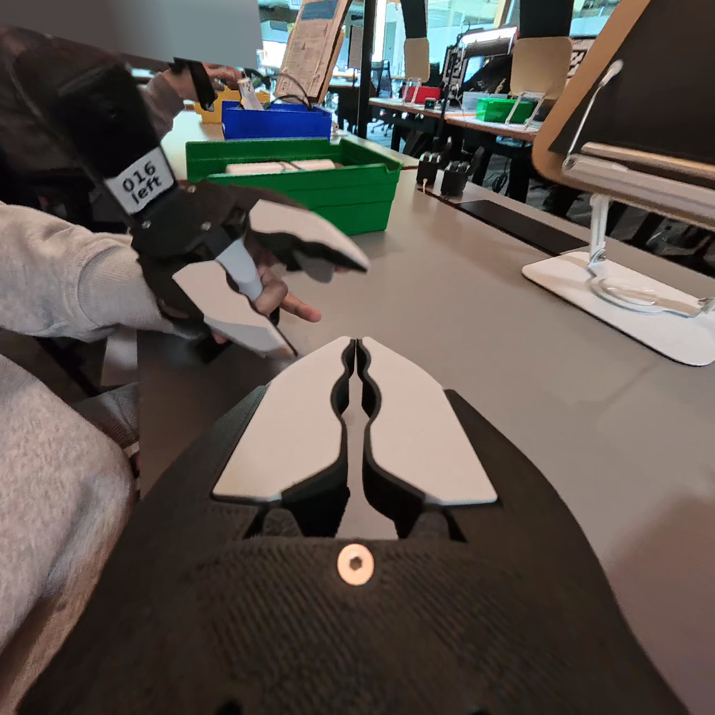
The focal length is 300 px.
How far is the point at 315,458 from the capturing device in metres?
0.074

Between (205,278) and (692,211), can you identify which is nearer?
(205,278)

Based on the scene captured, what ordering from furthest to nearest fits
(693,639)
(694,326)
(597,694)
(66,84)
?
(694,326) > (693,639) > (66,84) > (597,694)

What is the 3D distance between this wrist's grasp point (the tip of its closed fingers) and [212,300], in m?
0.092

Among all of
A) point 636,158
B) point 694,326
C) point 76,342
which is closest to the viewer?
point 636,158

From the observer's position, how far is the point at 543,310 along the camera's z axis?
14.40 inches

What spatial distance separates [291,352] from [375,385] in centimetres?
8.2

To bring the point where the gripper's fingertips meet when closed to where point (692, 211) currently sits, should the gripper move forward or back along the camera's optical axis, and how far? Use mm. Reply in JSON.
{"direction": "forward", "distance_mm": 115}

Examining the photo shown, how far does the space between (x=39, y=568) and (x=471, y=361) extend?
13.42 inches

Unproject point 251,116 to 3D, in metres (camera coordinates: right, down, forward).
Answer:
(-0.263, -0.600, 0.748)

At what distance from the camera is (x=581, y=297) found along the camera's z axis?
384mm

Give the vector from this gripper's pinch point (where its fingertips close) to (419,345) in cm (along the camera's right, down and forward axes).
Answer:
(6.4, -0.6, 16.2)

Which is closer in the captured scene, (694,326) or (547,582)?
(547,582)

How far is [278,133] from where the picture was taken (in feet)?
2.594

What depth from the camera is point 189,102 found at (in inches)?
52.12

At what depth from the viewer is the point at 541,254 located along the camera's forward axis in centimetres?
48.2

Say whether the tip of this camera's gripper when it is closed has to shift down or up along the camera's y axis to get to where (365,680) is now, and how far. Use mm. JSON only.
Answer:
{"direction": "down", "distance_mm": 49}

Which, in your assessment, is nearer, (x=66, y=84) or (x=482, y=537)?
(x=482, y=537)

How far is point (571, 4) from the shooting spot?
129.5 cm

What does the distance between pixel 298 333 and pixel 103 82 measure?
0.208m

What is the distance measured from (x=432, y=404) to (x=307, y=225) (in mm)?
155

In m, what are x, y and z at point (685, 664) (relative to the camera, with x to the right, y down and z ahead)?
(0.161, 0.150, 0.147)

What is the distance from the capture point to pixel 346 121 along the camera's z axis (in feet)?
13.447

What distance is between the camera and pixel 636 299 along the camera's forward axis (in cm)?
37.3

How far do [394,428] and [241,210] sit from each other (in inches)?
7.66

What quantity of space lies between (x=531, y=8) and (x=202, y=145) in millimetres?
1921

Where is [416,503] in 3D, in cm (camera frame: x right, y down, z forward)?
(1.3, 3.2, 6.6)
